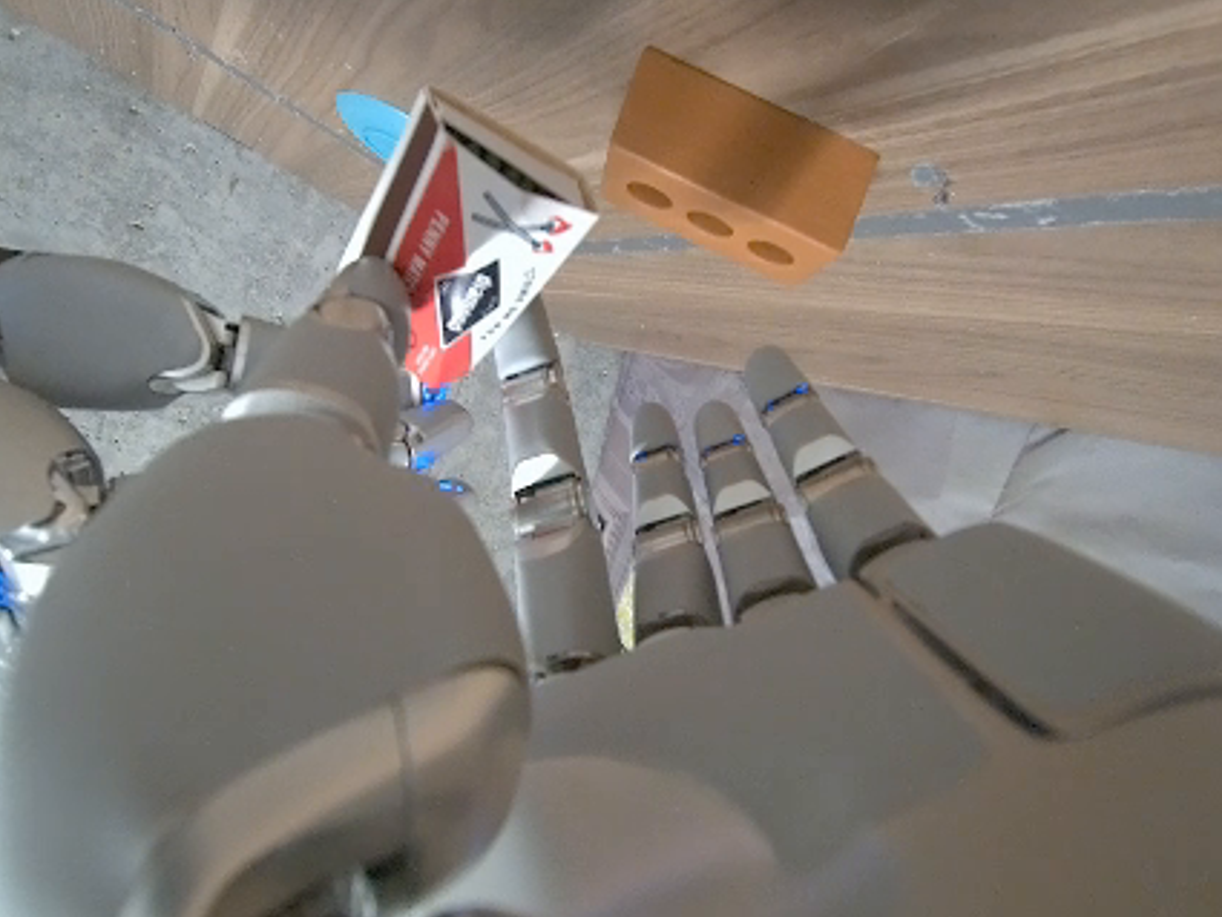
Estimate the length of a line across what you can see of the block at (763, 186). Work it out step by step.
Real size ≈ 9.9 cm
Opposite edges: (618, 119), (850, 227)
Size in pixels = √((850 − 618)² + (227 − 119)²) = 256 px
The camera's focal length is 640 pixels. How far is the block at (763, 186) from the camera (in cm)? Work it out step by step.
Depth = focal length × real size ÷ size in pixels = 640 × 9.9 ÷ 256 = 24.8 cm
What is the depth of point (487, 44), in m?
0.292
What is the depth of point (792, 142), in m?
0.249
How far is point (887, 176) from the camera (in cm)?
26.0
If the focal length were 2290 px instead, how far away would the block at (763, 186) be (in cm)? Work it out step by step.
Depth = focal length × real size ÷ size in pixels = 2290 × 9.9 ÷ 256 = 88.6 cm
